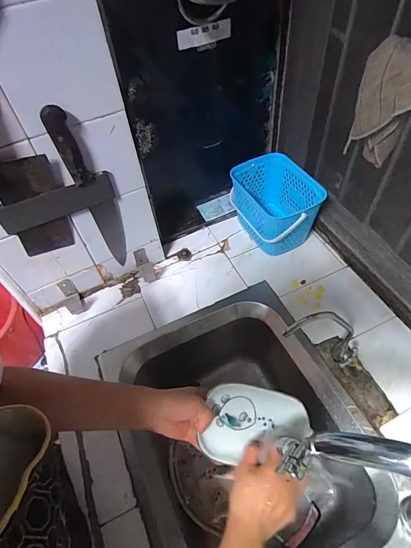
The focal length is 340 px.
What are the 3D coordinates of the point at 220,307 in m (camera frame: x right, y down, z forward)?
(0.031, 0.073, 0.732)

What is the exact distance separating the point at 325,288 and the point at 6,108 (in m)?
0.66

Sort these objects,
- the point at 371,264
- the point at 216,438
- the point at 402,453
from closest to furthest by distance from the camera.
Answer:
the point at 402,453
the point at 216,438
the point at 371,264

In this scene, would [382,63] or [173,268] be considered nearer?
[382,63]

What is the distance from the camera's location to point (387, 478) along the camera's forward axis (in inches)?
20.94

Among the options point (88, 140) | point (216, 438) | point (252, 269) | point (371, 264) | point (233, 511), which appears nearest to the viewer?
point (233, 511)

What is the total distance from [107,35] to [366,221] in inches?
25.89

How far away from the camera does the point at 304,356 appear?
0.66 meters

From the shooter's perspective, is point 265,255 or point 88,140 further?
point 265,255

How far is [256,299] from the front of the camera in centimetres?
73.6

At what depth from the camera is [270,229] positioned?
729 mm

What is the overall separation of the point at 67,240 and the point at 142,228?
0.499 ft

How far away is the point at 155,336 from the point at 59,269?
9.53 inches

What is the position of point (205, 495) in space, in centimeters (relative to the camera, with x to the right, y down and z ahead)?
(0.0, 40.8, 62.2)

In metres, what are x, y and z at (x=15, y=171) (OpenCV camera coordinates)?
(-0.288, -0.156, 0.512)

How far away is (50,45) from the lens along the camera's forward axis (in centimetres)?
50.1

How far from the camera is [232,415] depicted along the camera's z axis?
1.617ft

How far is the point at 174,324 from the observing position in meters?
0.72

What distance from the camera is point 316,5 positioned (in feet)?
2.07

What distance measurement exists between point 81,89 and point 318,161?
2.021 ft

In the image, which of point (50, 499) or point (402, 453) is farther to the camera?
point (50, 499)

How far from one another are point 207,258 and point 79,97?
16.47 inches

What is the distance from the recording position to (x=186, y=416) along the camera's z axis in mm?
459
